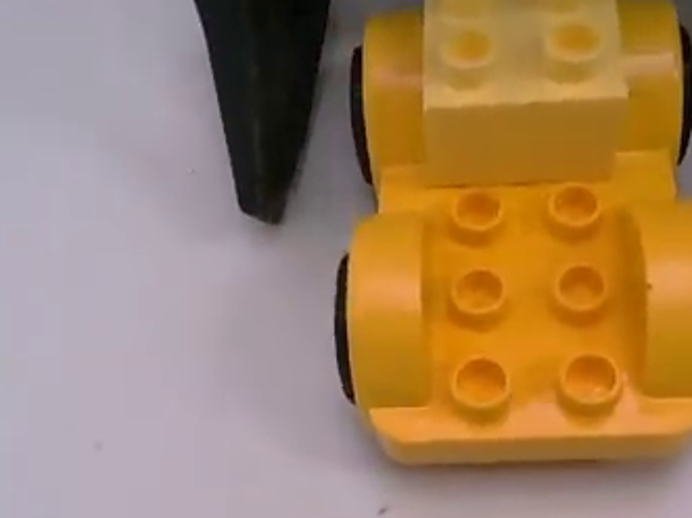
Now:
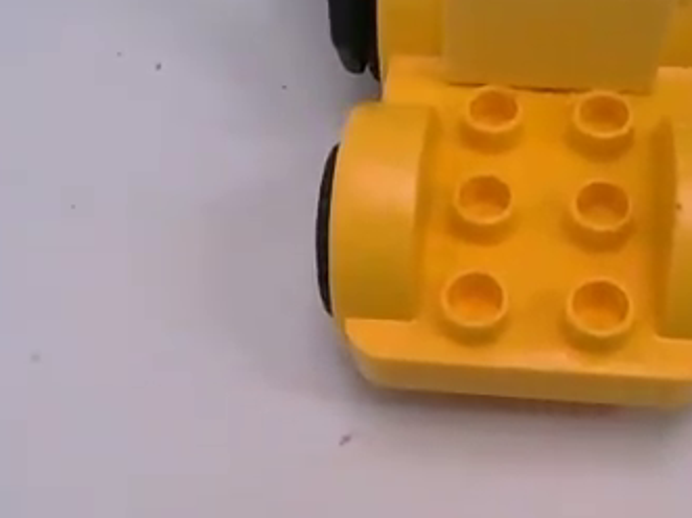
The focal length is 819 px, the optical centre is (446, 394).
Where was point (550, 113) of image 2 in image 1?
[528, 207]
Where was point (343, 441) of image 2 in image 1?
[379, 513]
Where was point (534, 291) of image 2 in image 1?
[531, 369]
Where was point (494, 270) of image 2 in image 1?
[495, 354]
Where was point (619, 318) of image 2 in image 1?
[608, 386]
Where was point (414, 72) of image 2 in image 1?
[404, 181]
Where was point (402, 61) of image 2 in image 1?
[392, 171]
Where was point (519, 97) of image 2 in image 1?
[499, 195]
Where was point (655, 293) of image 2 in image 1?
[637, 360]
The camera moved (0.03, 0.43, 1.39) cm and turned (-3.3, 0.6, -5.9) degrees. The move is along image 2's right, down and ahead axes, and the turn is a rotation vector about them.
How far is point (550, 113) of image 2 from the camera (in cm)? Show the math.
Match in image 1: (528, 207)
Lens distortion: small
With the camera's turn undone = (528, 207) rotated by (3.3, -0.6, 5.9) degrees = (542, 166)
Parallax in y = 166 - 113 = 53 px
Pixels from centre = 166 - 394 = -228 px
Depth = (focal length * move down - pixels from centre * move ahead) / parallax = (819 * 0.43 - (-228) * 1.39) / 53 = (352.17 - (-316.92)) / 53 = 669.09 / 53 = 12.6 cm
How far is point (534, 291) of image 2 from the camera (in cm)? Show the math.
Match in image 1: (531, 369)
Lens distortion: small
With the camera's turn undone = (531, 369) rotated by (3.3, -0.6, 5.9) degrees = (527, 330)
Parallax in y = 330 - 291 = 39 px
Pixels from centre = 330 - 394 = -64 px
Depth = (focal length * move down - pixels from centre * move ahead) / parallax = (819 * 0.43 - (-64) * 1.39) / 39 = (352.17 - (-88.96)) / 39 = 441.13 / 39 = 11.3 cm
